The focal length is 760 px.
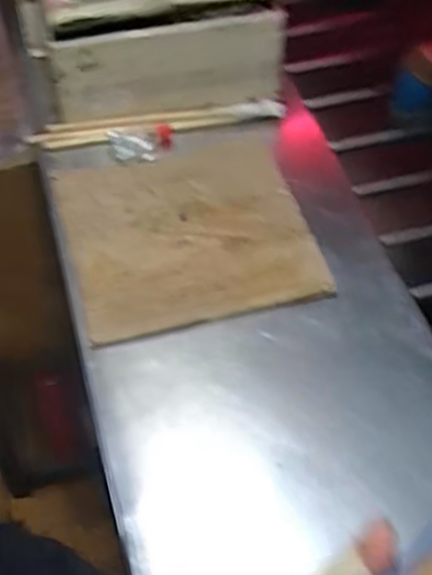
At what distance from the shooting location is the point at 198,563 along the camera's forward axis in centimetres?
42.6

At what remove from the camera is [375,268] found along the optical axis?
565 mm

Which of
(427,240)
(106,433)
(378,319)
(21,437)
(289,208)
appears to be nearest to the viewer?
(106,433)

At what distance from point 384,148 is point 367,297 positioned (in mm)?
259

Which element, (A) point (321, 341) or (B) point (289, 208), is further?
(B) point (289, 208)

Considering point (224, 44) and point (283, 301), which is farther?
point (224, 44)

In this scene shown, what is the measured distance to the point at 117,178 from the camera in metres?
0.60

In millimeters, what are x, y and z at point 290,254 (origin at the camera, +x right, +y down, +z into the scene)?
(55, -23, 564)

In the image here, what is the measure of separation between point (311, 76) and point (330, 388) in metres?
0.43

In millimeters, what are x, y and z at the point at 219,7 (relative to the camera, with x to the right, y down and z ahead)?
(3, -219, 627)

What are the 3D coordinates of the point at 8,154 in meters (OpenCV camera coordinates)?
(-0.204, -0.129, 0.771)

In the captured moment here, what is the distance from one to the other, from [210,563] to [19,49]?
0.55 metres

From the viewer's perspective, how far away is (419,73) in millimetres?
723

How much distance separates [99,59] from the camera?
63.3 centimetres

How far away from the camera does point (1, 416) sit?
1258mm

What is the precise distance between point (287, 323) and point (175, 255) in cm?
10.1

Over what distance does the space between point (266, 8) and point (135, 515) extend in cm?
42.4

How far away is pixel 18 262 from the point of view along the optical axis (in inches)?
33.53

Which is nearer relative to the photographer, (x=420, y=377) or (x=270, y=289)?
(x=420, y=377)

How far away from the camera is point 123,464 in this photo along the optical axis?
0.46 metres

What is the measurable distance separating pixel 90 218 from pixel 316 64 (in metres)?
0.36

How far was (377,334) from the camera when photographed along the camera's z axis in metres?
0.52

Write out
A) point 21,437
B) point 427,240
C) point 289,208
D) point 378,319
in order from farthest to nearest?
point 21,437, point 427,240, point 289,208, point 378,319
